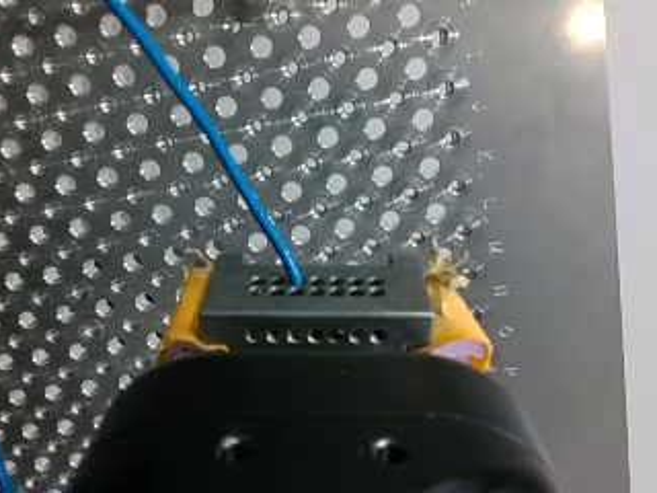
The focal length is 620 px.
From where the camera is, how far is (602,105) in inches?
10.79

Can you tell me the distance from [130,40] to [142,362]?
15.2 centimetres

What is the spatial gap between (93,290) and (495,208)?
0.637 feet

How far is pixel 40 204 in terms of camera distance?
0.283 meters

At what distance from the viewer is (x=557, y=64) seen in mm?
270

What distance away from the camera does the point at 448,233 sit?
11.57 inches

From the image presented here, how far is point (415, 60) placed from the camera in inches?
10.39

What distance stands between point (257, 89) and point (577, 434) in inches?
9.23

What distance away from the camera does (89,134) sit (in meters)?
0.273

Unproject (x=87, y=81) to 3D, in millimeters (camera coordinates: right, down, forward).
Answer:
(-103, -71, 267)

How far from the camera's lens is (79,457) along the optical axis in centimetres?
32.4

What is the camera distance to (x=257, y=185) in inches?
10.89

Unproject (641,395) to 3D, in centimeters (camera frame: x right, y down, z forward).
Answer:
(16.3, 7.8, 32.4)

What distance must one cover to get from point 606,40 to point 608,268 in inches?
4.02

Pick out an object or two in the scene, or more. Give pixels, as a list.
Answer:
- blue cable [202,122]
- connector [313,298]
